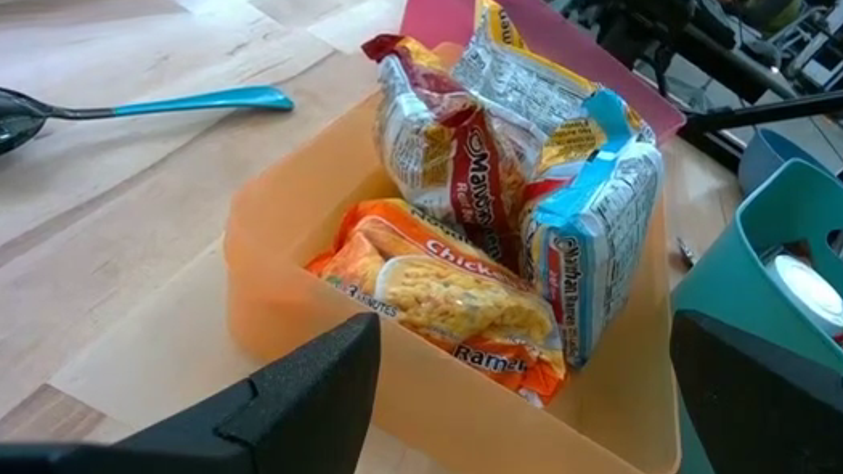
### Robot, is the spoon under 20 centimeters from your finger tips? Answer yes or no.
No

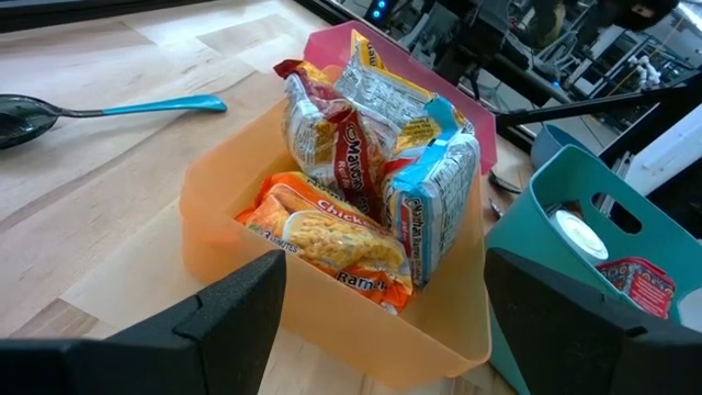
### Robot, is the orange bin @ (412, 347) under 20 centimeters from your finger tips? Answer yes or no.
Yes

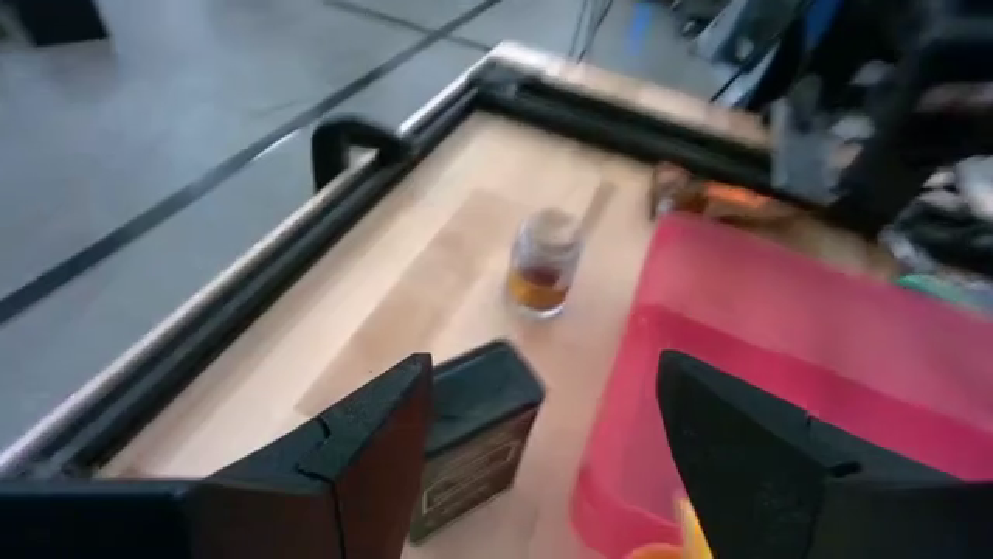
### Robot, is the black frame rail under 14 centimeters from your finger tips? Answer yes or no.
No

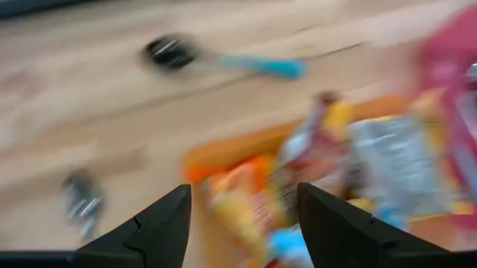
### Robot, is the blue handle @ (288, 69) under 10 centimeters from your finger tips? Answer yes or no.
No

